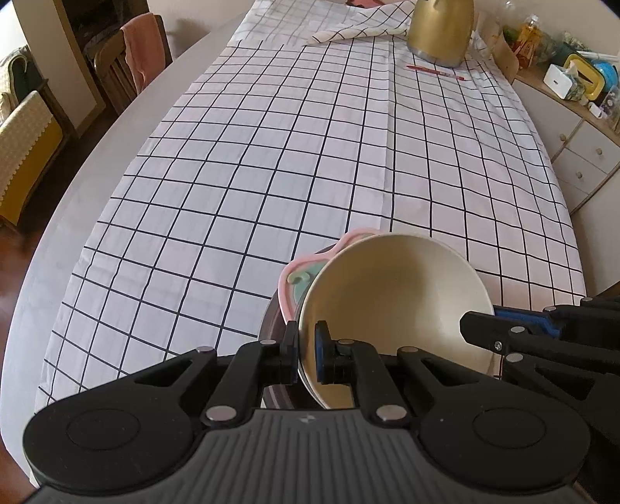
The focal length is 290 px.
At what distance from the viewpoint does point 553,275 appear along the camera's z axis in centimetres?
28.9

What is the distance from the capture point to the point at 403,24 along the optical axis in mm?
570

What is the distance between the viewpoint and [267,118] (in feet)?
1.290

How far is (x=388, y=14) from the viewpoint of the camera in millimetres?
574

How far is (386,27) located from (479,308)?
76.0cm

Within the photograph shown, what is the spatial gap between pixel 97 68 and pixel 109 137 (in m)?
0.502

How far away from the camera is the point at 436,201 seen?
1.087 ft

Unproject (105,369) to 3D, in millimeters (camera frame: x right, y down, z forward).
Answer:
(-215, 118, 237)

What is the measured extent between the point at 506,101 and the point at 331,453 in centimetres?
68.3

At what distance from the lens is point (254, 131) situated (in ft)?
1.248

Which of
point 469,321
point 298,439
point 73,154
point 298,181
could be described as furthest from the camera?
point 73,154

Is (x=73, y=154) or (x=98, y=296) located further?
(x=73, y=154)

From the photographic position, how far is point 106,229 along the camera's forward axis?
0.309m

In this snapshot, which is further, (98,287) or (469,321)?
(98,287)

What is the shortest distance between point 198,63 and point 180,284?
49.7 centimetres

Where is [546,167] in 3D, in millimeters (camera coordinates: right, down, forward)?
(429, -163, 369)

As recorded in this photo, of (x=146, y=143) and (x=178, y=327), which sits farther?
(x=146, y=143)

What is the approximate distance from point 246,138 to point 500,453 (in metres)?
0.411

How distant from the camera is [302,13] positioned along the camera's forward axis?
556mm

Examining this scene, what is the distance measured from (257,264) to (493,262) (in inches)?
10.86

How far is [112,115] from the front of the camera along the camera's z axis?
160.9cm

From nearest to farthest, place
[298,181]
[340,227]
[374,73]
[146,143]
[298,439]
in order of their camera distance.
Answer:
[298,439] < [340,227] < [298,181] < [146,143] < [374,73]

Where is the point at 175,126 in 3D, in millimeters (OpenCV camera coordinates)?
(-206, -208, 390)
